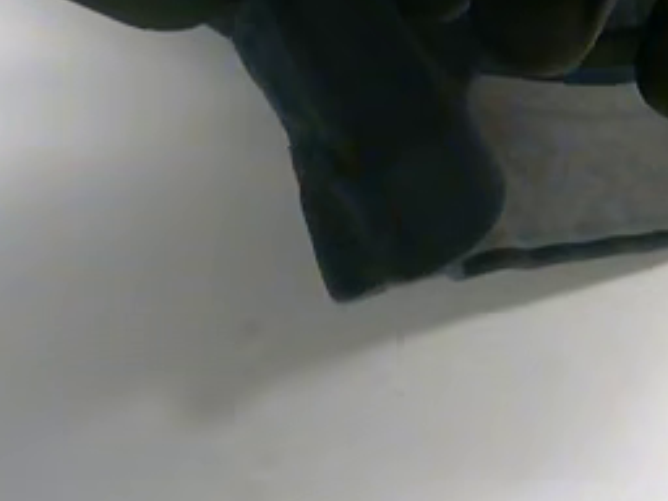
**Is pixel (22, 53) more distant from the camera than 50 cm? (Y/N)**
N

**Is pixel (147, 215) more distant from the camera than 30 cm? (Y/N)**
N

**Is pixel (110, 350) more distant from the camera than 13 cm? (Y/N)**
Y

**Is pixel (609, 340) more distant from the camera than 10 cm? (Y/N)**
Y

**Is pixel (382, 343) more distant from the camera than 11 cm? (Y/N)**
Y

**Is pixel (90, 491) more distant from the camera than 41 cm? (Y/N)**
N

